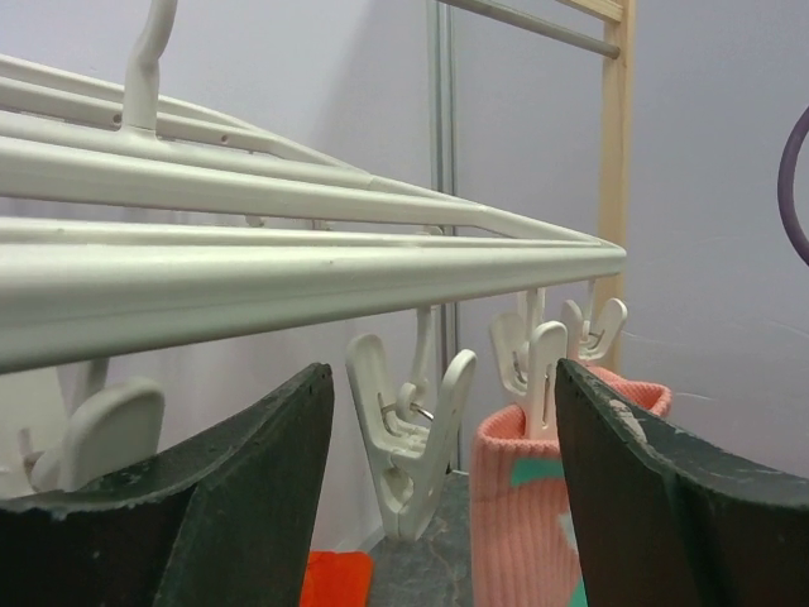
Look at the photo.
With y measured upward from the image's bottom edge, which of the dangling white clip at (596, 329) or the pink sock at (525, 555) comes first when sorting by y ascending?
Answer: the pink sock
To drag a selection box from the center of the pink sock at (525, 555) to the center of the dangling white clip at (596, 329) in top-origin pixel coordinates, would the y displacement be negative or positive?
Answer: negative
